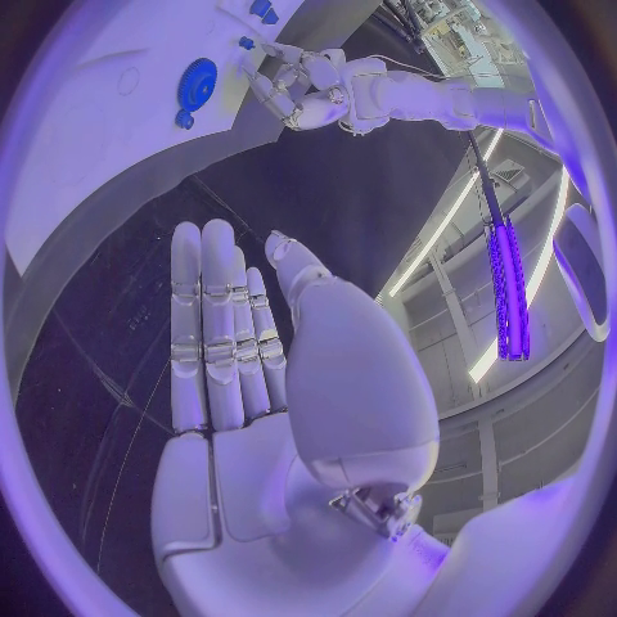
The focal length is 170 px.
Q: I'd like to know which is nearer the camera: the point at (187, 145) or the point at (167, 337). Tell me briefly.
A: The point at (187, 145), I think.
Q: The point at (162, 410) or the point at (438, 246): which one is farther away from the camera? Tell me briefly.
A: The point at (438, 246), by depth.
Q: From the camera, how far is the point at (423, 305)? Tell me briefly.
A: Around 2.642m.
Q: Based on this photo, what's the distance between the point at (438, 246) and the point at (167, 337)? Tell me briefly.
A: About 3.751m.
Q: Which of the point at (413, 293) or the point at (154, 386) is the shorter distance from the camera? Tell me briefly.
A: The point at (154, 386) is nearer the lens.
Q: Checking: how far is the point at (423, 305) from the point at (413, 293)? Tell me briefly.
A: ~0.302m
